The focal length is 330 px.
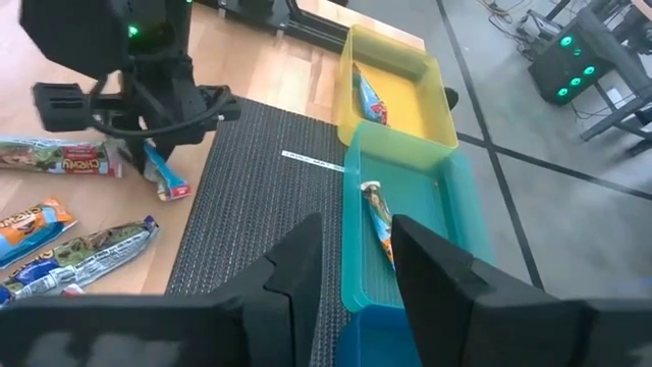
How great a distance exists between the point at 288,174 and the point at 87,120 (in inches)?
9.31

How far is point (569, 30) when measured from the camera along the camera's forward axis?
10.017ft

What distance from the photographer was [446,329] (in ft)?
0.23

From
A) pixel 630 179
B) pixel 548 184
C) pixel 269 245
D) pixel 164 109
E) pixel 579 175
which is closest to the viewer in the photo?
pixel 164 109

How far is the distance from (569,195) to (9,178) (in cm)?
274.9

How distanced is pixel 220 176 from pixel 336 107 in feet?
0.81

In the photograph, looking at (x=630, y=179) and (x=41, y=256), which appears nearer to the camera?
(x=41, y=256)

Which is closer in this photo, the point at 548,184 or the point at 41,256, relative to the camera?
the point at 41,256

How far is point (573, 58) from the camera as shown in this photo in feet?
9.56

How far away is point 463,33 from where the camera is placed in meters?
3.15

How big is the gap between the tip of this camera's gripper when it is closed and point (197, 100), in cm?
25.0

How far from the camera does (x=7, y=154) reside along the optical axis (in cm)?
32.0

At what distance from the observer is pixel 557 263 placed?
1.79 m

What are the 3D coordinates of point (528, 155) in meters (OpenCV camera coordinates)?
(1.433, -0.195, 2.306)

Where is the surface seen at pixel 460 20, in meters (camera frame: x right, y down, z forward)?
(1.366, -1.638, 3.291)

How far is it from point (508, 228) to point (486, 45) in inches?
85.94

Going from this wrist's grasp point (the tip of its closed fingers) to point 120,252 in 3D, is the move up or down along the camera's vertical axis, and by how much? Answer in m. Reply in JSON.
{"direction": "down", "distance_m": 0.048}

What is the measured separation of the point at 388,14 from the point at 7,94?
2866 mm

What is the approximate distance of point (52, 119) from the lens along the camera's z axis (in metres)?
0.26

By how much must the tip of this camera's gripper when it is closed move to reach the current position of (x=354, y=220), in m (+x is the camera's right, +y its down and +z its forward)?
(0.022, 0.026, 0.276)

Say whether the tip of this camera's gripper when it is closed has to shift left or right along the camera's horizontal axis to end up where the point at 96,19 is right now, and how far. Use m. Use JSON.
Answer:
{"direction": "left", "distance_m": 0.154}

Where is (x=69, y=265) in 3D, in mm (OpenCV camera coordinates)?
(-231, 75, 293)

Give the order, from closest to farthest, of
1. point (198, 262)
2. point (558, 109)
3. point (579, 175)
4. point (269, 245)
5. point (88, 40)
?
point (88, 40)
point (198, 262)
point (269, 245)
point (579, 175)
point (558, 109)

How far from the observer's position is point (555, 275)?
1731mm

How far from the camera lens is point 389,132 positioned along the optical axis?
1.574ft

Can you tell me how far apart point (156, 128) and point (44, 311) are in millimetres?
285

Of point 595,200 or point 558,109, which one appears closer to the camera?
point 595,200
